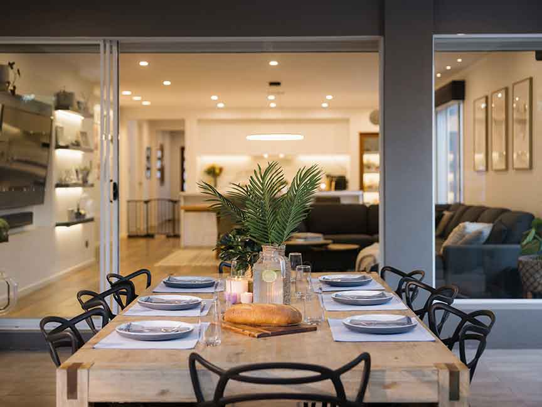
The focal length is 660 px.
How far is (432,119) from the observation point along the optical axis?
16.0 ft

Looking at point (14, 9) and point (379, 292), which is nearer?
point (379, 292)

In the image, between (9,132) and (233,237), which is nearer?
(233,237)

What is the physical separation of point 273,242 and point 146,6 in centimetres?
283

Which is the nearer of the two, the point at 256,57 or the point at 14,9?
the point at 14,9

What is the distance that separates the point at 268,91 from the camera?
1052cm

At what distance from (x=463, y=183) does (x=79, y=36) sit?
319 centimetres

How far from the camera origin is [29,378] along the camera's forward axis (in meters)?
4.16

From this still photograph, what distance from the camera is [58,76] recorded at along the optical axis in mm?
5094

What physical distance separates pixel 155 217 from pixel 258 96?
19.3ft

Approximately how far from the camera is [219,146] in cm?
1334

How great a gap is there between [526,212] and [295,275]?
9.30 feet

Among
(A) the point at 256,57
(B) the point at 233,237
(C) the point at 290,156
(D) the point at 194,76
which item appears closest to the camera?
(B) the point at 233,237

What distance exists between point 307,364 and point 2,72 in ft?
13.6

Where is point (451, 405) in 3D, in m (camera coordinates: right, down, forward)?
(0.52, 0.58, 1.90)

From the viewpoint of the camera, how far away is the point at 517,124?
513cm

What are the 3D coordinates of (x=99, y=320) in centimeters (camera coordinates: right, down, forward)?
(-129, 88, 494)

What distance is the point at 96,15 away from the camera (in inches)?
191

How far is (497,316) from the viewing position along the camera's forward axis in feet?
16.1

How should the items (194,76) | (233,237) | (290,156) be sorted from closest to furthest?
1. (233,237)
2. (194,76)
3. (290,156)

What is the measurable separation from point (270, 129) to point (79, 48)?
8.38 m

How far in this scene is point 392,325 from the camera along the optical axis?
232cm

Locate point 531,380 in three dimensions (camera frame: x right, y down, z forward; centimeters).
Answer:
(162, 110, 409)
